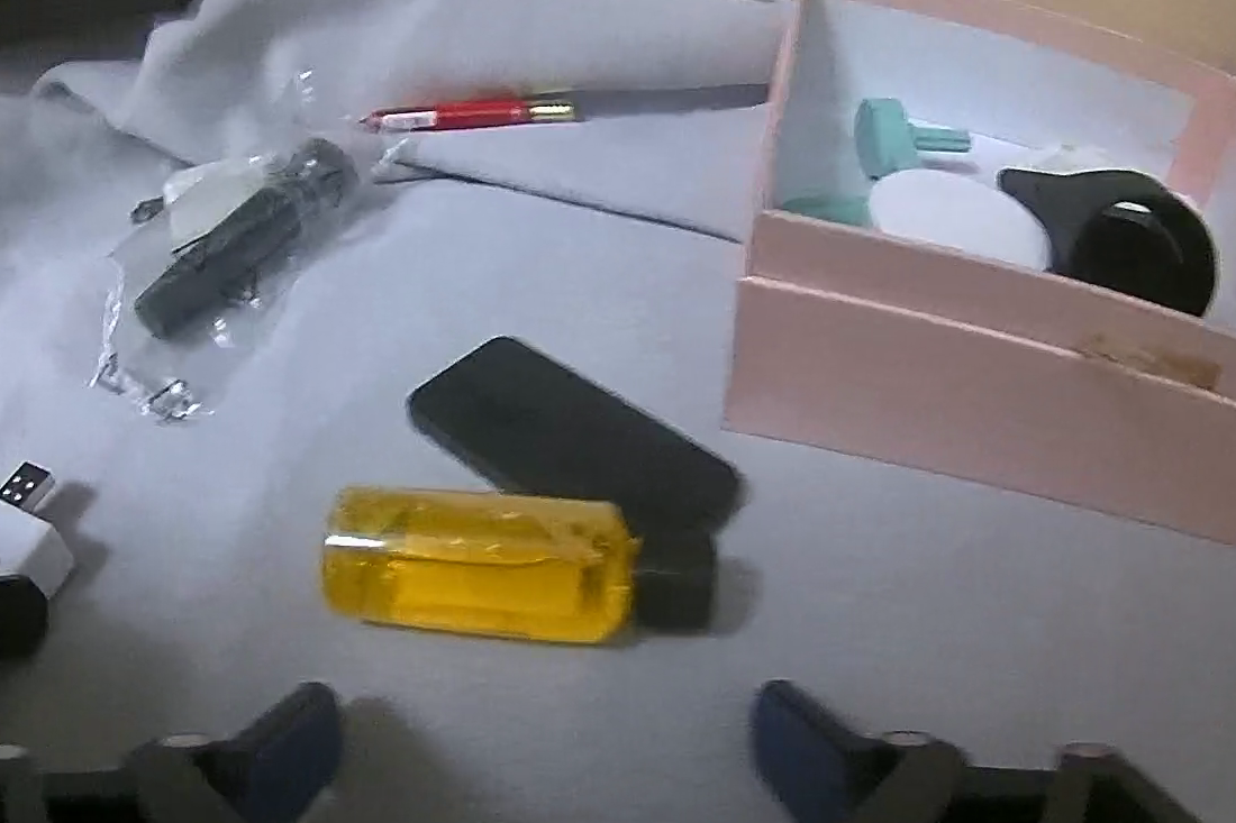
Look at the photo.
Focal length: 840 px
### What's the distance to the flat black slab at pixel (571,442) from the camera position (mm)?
~207 mm

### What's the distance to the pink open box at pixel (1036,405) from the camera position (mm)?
~169 mm

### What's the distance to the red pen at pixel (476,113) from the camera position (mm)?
~301 mm

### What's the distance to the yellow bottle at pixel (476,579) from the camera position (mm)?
~163 mm

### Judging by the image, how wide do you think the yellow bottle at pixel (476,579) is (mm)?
~28 mm

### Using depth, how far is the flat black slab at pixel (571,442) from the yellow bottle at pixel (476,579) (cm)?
~5.7 cm

